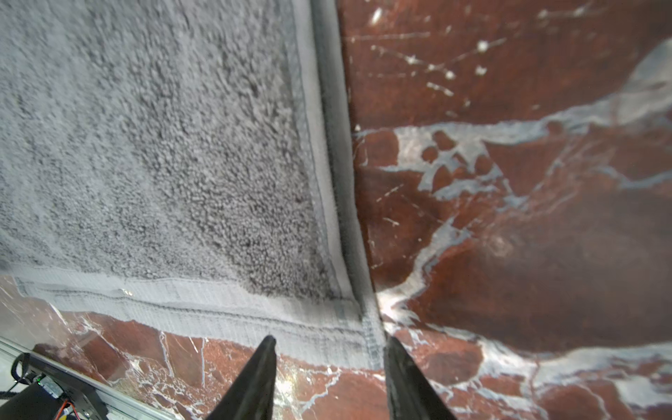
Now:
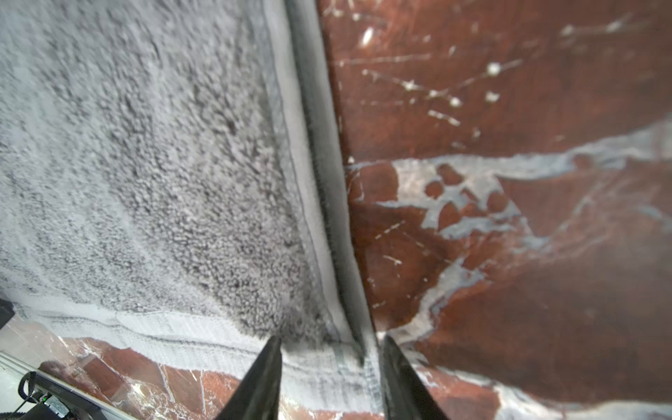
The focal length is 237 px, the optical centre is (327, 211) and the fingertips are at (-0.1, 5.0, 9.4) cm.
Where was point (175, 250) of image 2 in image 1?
[193, 209]
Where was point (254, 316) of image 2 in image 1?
[263, 274]
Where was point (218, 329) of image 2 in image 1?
[225, 293]
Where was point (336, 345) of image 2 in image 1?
[337, 301]
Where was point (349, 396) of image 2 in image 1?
[348, 353]
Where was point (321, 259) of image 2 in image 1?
[328, 215]
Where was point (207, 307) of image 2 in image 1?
[217, 269]
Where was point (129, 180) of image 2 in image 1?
[154, 141]
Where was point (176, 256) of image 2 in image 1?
[193, 215]
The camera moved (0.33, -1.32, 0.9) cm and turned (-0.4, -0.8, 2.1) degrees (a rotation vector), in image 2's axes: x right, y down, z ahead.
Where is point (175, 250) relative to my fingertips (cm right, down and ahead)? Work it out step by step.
In image 1: (193, 209)
Lens distortion: small, but non-square pixels can throw off triangulation
Depth: about 9.7 cm
Right of the camera = (x - centre x) * depth / focal length = (175 - 327) * 9.7 / 237 = -6.2 cm
Down from the camera = (y - centre y) * depth / focal length = (250 - 211) * 9.7 / 237 = 1.6 cm
From the fingertips = (right, down, depth) - fingertips = (-6.2, 1.6, 9.7) - (-0.1, 5.0, 9.4) = (-6.1, -3.4, 0.3) cm
Is that point where the fingertips would close? no
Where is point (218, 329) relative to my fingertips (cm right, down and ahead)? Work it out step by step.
In image 1: (225, 293)
Lens distortion: small
With the camera's turn undone = (225, 293) rotated by (0.4, 0.8, -2.1) degrees = (232, 294)
Disparity in y = 294 - 329 = -35 px
Pixels from centre = 294 - 211 = 83 px
Depth = (focal length * move down - pixels from centre * move ahead) / disparity = (237 * (-1.32) - 83 * 0.9) / (-35) = (-312.84 - 74.7) / (-35) = -387.54 / (-35) = 11.1 cm
Right of the camera: about -5.1 cm
Down from the camera: about 5.1 cm
From the fingertips = (right, down, depth) - fingertips = (-5.1, 5.1, 11.1) - (-0.1, 5.0, 9.4) = (-5.0, 0.1, 1.7) cm
Is that point where the fingertips would close? maybe
